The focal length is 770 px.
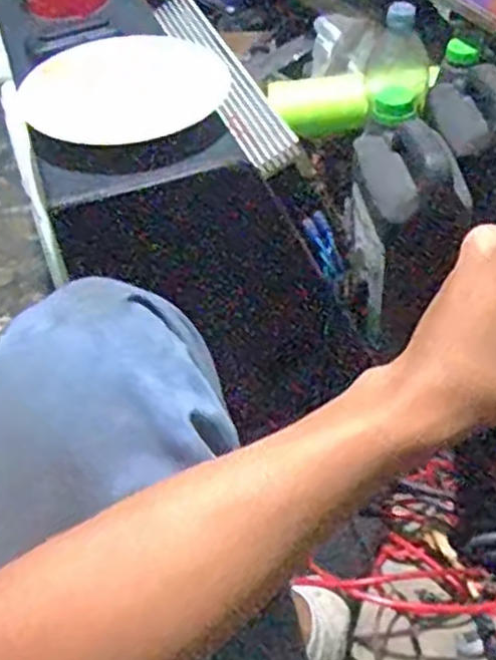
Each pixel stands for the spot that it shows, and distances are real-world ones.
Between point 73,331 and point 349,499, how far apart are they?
0.175 metres

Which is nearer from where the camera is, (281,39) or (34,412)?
(34,412)

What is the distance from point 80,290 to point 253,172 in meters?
0.350

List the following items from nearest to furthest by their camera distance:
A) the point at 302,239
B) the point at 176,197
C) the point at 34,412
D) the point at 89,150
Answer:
the point at 34,412
the point at 89,150
the point at 176,197
the point at 302,239

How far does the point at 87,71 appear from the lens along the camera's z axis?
819 mm

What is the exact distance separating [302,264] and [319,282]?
3.4cm

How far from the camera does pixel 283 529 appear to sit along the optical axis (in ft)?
1.125

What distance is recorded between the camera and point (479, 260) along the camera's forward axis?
347mm

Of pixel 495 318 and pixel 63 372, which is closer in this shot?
pixel 495 318

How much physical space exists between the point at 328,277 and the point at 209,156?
0.216 metres

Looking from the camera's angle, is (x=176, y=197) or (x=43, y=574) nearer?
(x=43, y=574)

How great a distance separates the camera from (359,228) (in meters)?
0.916

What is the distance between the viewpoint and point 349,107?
3.338ft

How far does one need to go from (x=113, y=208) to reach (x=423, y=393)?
41.2cm

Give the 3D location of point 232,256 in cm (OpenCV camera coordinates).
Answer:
(-1.6, -7.6, 78.7)

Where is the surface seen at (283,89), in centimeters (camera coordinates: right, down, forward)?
(4.9, -33.4, 104.1)

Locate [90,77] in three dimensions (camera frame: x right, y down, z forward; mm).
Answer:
(-172, -276, 823)

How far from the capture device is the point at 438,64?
0.945m

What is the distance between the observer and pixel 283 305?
84.2 cm

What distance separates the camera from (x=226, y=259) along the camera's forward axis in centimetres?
78.6

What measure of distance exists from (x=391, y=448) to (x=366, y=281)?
54.6 cm

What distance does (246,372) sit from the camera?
33.90 inches

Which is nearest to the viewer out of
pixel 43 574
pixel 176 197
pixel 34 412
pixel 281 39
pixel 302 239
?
pixel 43 574
